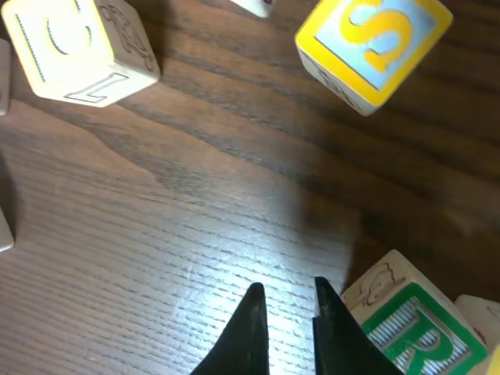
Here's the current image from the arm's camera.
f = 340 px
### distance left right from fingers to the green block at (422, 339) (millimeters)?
Roughly 40 millimeters right for the green block at (422, 339).

